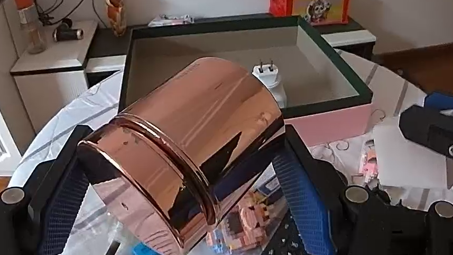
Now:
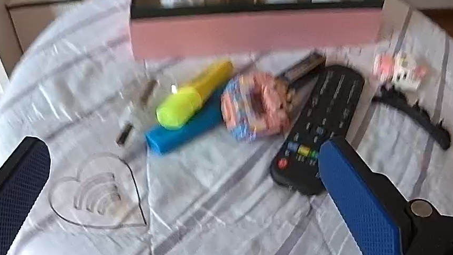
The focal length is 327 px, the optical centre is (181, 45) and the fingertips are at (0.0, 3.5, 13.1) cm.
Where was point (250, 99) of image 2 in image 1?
[228, 219]
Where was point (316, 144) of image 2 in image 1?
out of view
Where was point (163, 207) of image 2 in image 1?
out of view
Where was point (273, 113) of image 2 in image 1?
[249, 232]
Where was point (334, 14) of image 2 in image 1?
[321, 114]
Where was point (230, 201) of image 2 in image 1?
out of view
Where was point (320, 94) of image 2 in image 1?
[297, 209]
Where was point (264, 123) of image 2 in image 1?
[240, 242]
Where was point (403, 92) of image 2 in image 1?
[387, 191]
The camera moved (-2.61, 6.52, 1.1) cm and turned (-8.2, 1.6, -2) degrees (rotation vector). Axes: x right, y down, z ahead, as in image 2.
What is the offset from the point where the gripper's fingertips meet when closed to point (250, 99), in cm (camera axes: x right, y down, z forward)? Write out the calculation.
Match in image 1: (228, 219)
Lens distortion: too large to triangulate
Depth by eye: about 23.6 cm
Right of the camera: about 5.1 cm
Down from the camera: about 4.0 cm
Offset = (right, down, depth) - fingertips = (5.1, 4.0, 23.6) - (0.0, 3.5, 13.1) = (5.1, 0.5, 10.5) cm
Is that point where the fingertips would close? no
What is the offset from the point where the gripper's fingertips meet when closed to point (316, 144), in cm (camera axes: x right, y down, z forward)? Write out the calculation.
Match in image 1: out of view, so can't triangulate
Depth by eye: about 21.7 cm
Right of the camera: about 9.9 cm
Down from the camera: about 7.3 cm
Offset = (right, down, depth) - fingertips = (9.9, 7.3, 21.7) - (0.0, 3.5, 13.1) = (9.9, 3.8, 8.6) cm
Is that point where the fingertips would close? no
